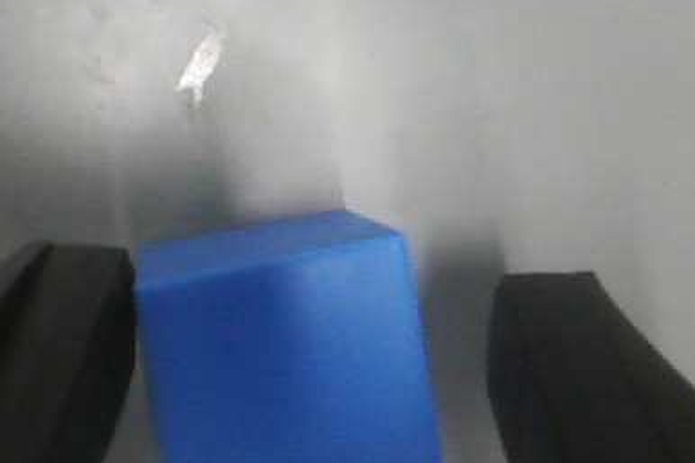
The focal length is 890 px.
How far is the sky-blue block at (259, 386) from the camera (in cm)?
11.2
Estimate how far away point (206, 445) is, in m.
0.109
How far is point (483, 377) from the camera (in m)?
0.151
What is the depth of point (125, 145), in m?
0.141
